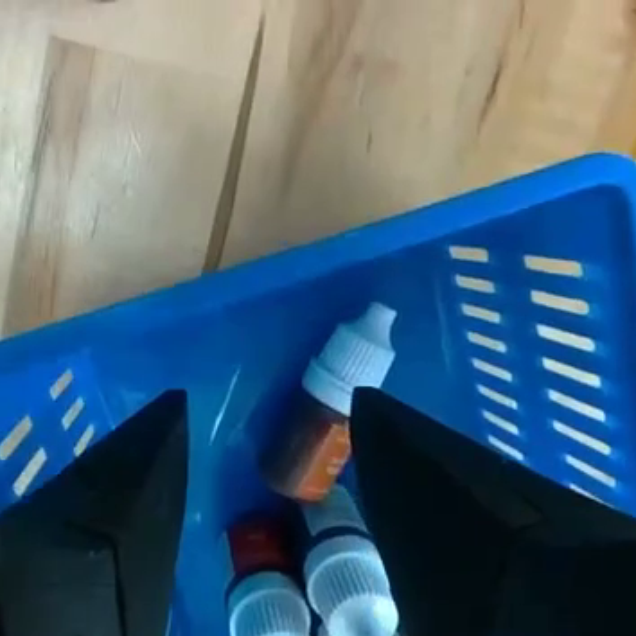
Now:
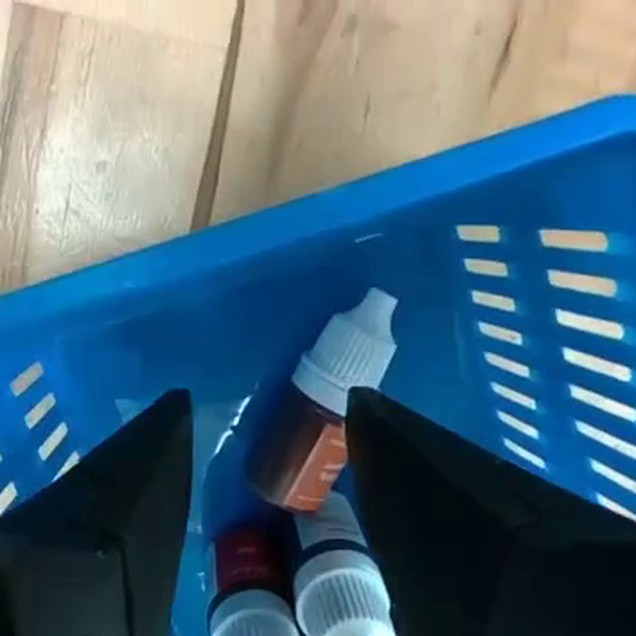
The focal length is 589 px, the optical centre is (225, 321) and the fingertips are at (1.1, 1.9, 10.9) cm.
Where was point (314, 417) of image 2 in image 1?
[321, 416]
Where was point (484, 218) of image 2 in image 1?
[475, 244]
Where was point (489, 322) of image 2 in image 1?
[477, 332]
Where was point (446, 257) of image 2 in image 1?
[440, 274]
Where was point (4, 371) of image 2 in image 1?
[44, 379]
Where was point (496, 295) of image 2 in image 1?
[484, 309]
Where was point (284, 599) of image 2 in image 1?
[295, 580]
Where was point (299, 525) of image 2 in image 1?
[306, 514]
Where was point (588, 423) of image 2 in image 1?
[562, 422]
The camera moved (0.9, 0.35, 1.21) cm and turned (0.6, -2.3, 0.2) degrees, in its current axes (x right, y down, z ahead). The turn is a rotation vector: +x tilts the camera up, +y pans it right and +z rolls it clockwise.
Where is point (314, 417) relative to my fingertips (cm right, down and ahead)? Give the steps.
Match in image 1: (321, 416)
Lens distortion: small
With the camera's turn undone = (321, 416) rotated by (-0.6, 2.3, -0.2) degrees = (346, 423)
Shift in x = 346 - 314 = 32 px
Pixels from centre = 346 - 225 = 121 px
Depth = (focal length * move right - pixels from centre * move ahead) / shift = (589 * 0.9 - 121 * 1.21) / 32 = (530.1 - 146.41) / 32 = 383.69 / 32 = 12.0 cm
Right of the camera = (x - centre x) * depth / focal length = (314 - 225) * 12.0 / 589 = 1.8 cm
Down from the camera = (y - centre y) * depth / focal length = (417 - 321) * 12.0 / 589 = 2.0 cm
From the fingertips = (right, down, depth) - fingertips = (1.8, 2.0, 12.0) - (1.1, 1.9, 10.9) = (0.7, 0.1, 1.1) cm
Between the fingers? maybe
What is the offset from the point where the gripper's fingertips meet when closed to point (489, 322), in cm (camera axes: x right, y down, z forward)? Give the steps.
Match in image 1: (477, 332)
Lens distortion: small
With the camera's turn undone = (477, 332) rotated by (-0.6, 2.3, -0.2) degrees = (506, 337)
Shift in x = 506 - 489 = 17 px
Pixels from centre = 506 - 225 = 281 px
Depth = (focal length * move right - pixels from centre * move ahead) / shift = (589 * 0.9 - 281 * 1.21) / 17 = (530.1 - 340.01) / 17 = 190.09 / 17 = 11.2 cm
Right of the camera = (x - centre x) * depth / focal length = (489 - 225) * 11.2 / 589 = 5.0 cm
Down from the camera = (y - centre y) * depth / focal length = (322 - 321) * 11.2 / 589 = 0.0 cm
From the fingertips = (right, down, depth) - fingertips = (5.0, 0.0, 11.2) - (1.1, 1.9, 10.9) = (3.9, -1.9, 0.3) cm
Between the fingers? maybe
